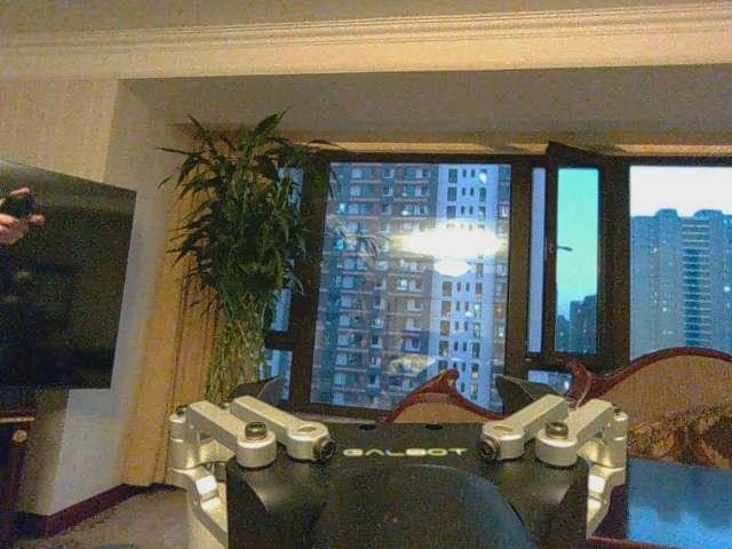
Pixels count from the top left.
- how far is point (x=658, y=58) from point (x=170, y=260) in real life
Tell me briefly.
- From point (x=170, y=260) to point (x=658, y=58) it is 2.59 meters.
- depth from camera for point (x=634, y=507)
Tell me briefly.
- Judging by eye, point (x=634, y=507) is 0.62 meters from the camera.
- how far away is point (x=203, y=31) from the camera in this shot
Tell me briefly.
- Point (x=203, y=31) is at a depth of 2.12 meters.
